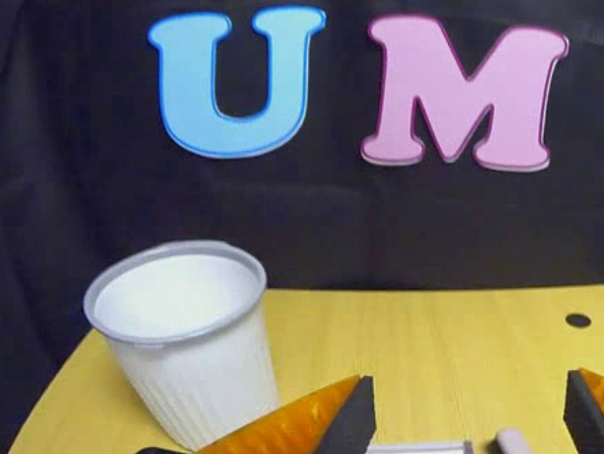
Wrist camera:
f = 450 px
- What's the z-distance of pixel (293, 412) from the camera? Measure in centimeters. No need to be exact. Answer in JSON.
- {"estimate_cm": 12}
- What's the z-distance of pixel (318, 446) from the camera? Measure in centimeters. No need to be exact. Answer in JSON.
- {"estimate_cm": 10}
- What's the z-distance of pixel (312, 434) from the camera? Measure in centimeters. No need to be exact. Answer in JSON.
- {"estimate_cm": 10}
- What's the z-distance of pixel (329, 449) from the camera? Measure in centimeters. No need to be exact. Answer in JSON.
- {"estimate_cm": 11}
